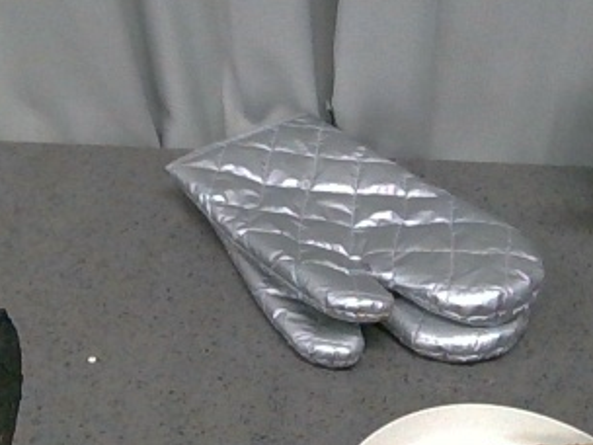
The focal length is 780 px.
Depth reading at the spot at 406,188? roughly 58.9 centimeters
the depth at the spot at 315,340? roughly 48.6 centimeters
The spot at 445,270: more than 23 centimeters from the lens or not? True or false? true
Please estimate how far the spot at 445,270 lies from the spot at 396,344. roughly 5.8 centimeters
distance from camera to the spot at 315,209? roughly 57.5 centimeters
